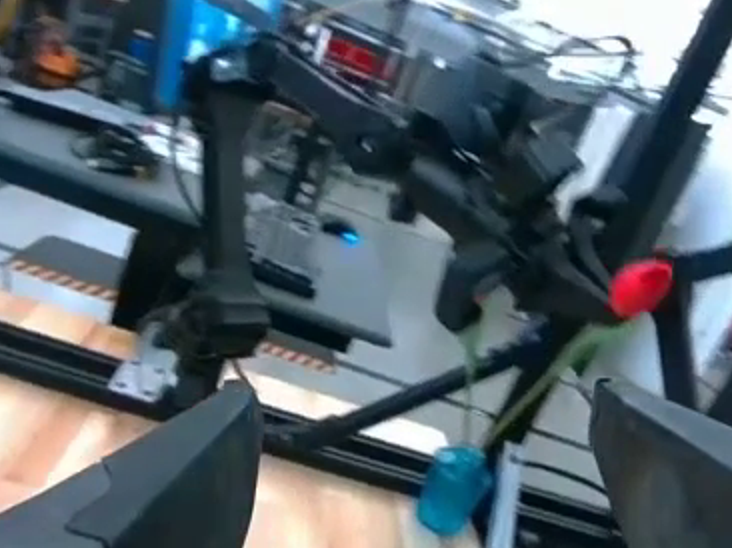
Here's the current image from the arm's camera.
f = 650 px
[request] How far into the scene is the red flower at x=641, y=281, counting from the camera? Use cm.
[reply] About 42.4 cm
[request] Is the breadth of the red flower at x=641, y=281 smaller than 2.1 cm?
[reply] No
